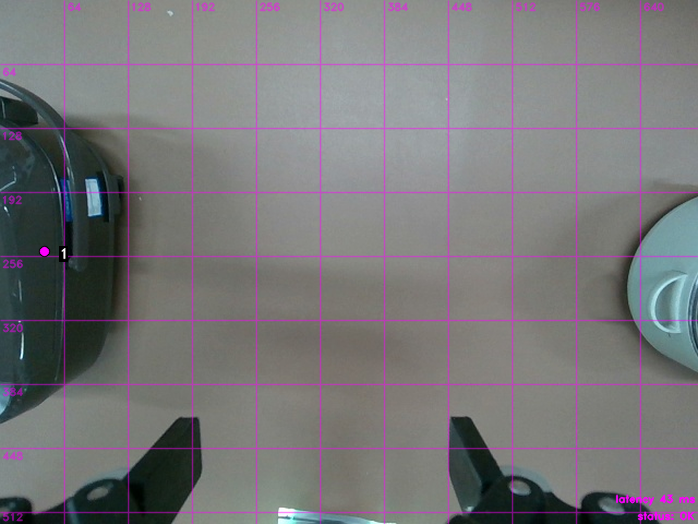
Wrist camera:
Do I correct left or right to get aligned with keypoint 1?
left
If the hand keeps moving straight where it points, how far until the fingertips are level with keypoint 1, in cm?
28.9 centimetres
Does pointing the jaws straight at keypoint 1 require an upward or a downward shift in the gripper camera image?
up
